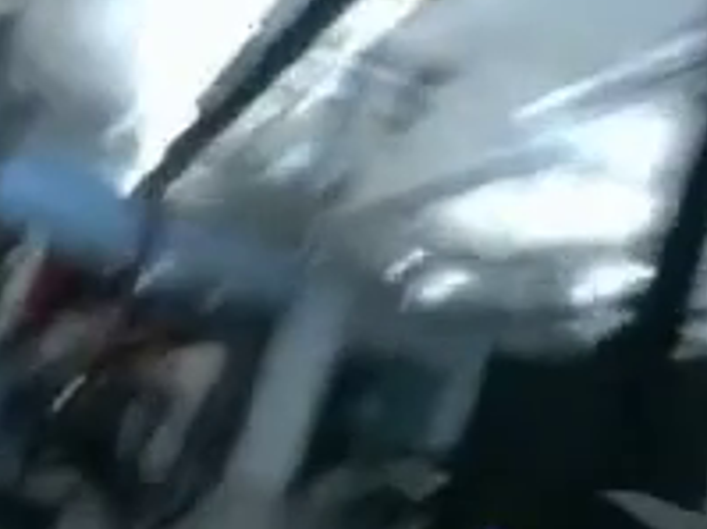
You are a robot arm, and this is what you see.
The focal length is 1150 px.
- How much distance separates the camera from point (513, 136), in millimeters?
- Approximately 4926 mm.
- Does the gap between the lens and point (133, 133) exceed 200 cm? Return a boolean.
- true
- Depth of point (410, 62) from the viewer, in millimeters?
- 4640 mm.
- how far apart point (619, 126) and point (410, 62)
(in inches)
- About 33.2 in.
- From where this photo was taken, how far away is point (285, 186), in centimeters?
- Approximately 482.3 cm.
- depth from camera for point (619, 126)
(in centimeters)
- Maybe 479.4 cm.
